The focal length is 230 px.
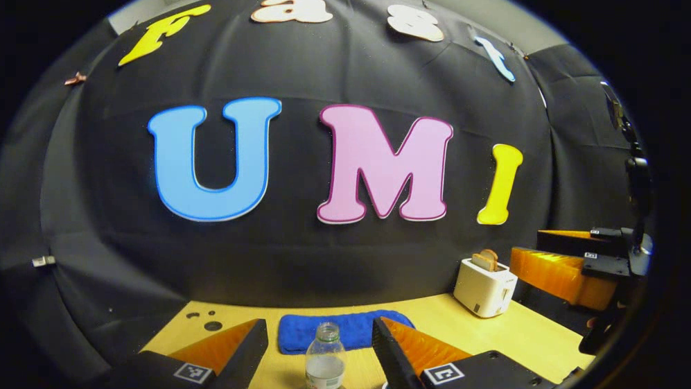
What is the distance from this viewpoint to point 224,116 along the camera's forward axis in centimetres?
41.0

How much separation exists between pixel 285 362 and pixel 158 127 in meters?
0.705

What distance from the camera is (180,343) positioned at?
31.5cm

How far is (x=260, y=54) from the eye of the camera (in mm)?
394

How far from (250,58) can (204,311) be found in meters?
0.808

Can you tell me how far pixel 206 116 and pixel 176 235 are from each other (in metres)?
0.342

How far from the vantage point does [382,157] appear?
506 millimetres

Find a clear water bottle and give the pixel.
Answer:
(325, 368)

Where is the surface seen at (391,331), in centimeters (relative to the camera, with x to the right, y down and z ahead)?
(3.4, 9.7, 11.5)

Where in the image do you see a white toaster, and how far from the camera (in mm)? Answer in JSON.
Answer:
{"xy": [483, 286], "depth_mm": 519}

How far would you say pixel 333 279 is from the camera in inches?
21.39

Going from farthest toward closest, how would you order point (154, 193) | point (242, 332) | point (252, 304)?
point (252, 304), point (154, 193), point (242, 332)

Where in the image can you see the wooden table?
[516,333]

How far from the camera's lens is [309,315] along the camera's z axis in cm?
53.9

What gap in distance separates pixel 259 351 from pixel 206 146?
0.470 metres

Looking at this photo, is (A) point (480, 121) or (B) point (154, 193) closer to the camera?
(B) point (154, 193)

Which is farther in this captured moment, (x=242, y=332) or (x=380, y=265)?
(x=380, y=265)

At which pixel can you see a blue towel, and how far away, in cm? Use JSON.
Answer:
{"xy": [362, 331], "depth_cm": 47.7}

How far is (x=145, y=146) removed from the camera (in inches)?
14.53

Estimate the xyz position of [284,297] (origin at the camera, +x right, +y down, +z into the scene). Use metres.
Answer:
(-0.162, 0.320, 0.529)

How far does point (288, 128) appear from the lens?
0.453 meters
